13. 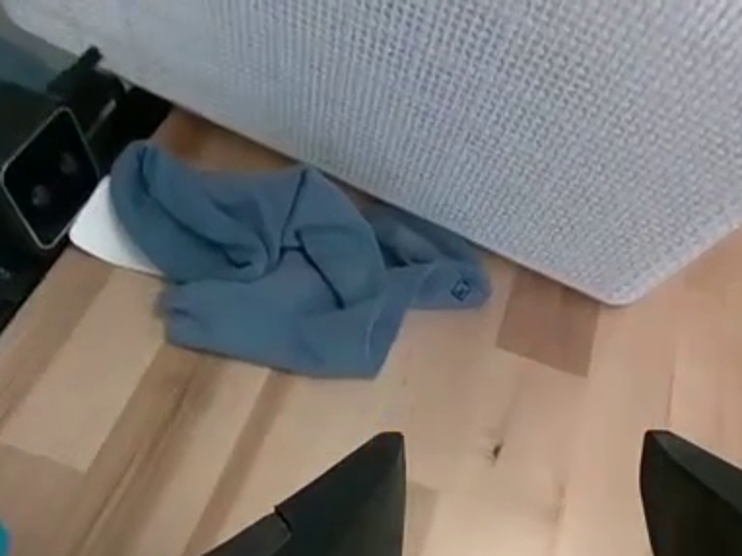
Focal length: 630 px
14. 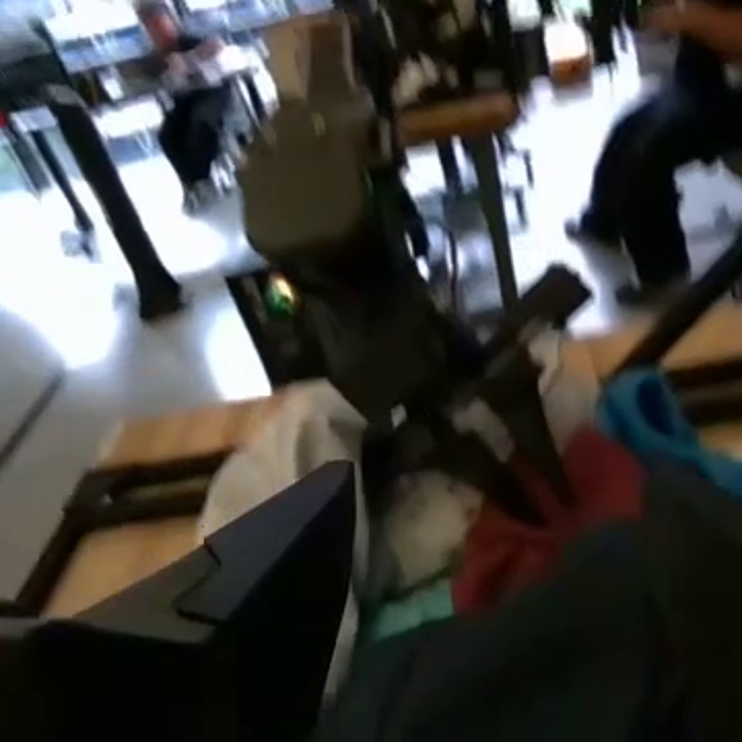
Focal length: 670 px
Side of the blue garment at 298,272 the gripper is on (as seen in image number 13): right
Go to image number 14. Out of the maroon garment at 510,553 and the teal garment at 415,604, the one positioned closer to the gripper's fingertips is the maroon garment.
